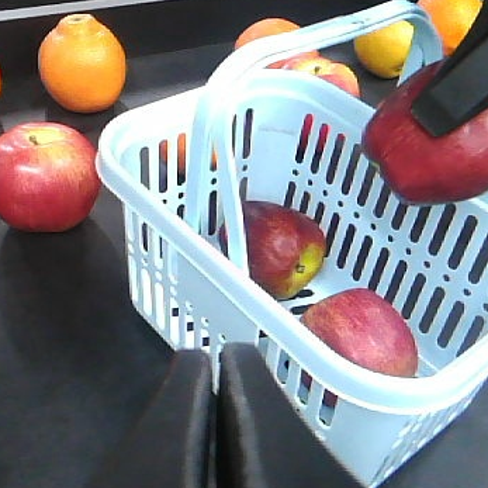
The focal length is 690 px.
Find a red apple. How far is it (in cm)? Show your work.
Pixel: (40, 177)
Opposite edges: (41, 123), (41, 231)
Size in the image = 231 - 123 = 108 px
True size ~ 9.1 cm
Depth = focal length * true size / size in the image = 690 * 9.1 / 108 = 58.1 cm
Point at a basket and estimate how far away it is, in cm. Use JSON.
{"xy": [436, 273], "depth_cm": 48.9}
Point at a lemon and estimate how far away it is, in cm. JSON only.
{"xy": [383, 48], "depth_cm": 82.3}
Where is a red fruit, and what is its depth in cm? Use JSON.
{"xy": [426, 170], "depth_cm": 35.0}
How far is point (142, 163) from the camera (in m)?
0.50
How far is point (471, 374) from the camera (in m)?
0.33
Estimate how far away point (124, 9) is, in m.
0.81
